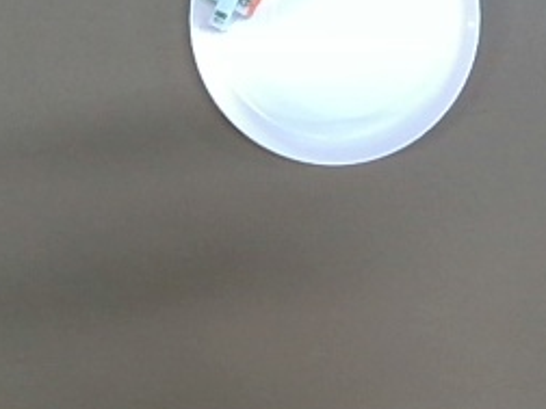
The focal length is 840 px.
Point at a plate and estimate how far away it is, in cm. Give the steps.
Pixel: (352, 57)
Endpoints: (189, 18), (479, 18)
Span in the image = 479 - 189 = 290 px
Actual span ≈ 18.6 cm
Distance from the camera = focal length · actual span / span in the image = 840 · 18.6 / 290 = 53.9 cm
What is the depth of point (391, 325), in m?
0.591
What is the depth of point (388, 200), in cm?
57.4
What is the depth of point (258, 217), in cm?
57.9
